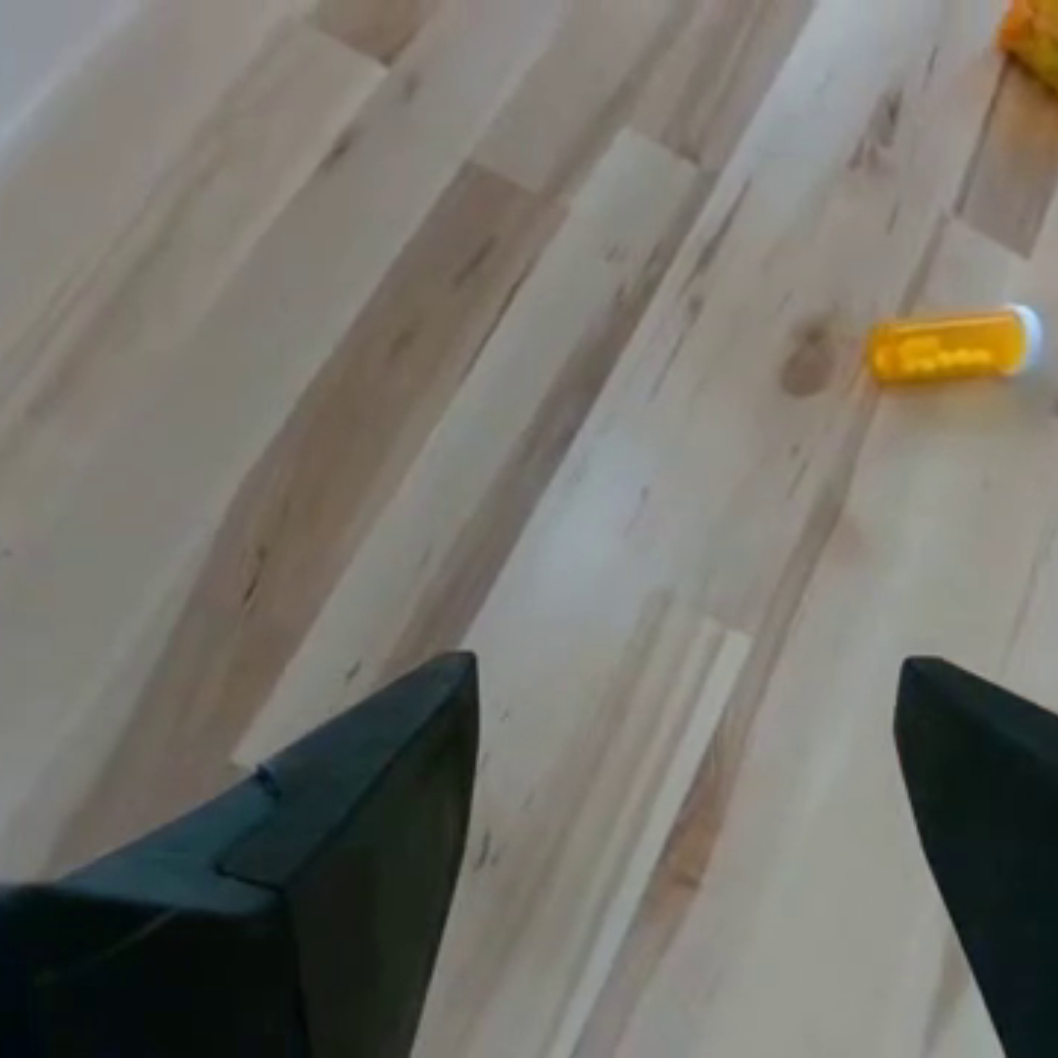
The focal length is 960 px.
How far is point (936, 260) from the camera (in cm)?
39.5
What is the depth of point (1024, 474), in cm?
37.4
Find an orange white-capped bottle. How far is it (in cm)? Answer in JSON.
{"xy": [962, 342], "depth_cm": 36.6}
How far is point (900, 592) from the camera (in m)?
0.349
